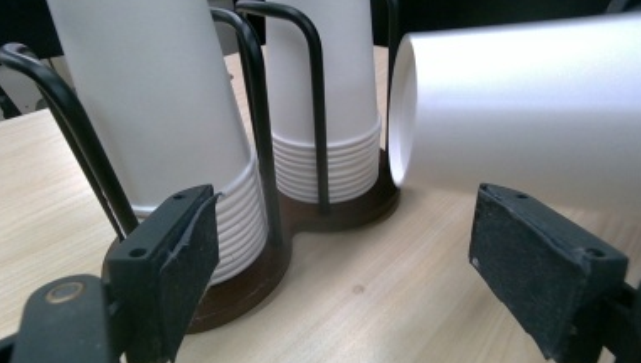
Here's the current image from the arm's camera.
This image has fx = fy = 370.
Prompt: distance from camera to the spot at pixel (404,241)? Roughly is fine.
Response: 22 cm, roughly.

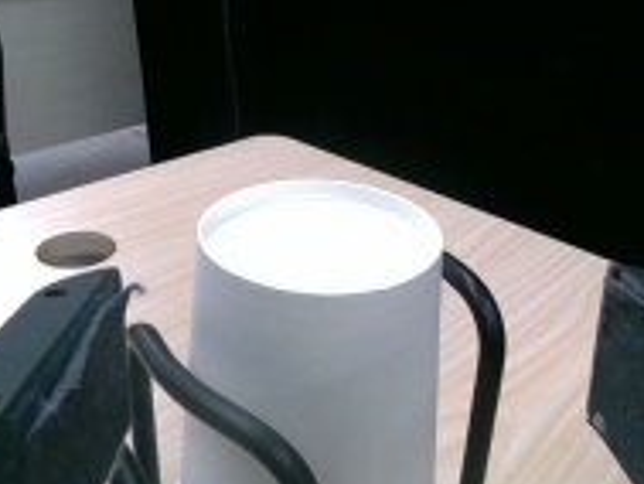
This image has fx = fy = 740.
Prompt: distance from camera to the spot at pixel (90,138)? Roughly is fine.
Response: 187 cm, roughly.

